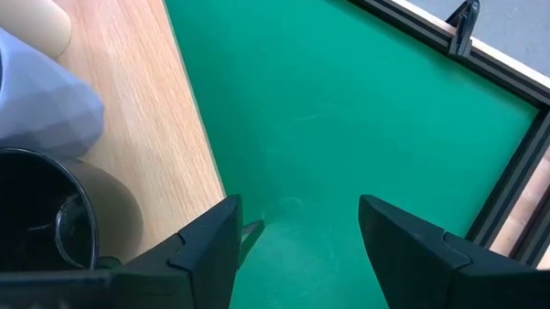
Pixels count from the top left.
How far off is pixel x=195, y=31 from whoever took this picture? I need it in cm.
around 42.4 centimetres
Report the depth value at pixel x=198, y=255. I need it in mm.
around 62 millimetres
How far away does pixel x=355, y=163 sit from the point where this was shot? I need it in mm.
around 384 millimetres
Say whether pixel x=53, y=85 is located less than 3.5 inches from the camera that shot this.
no
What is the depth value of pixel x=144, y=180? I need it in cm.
around 25.3 centimetres
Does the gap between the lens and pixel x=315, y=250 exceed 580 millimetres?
no
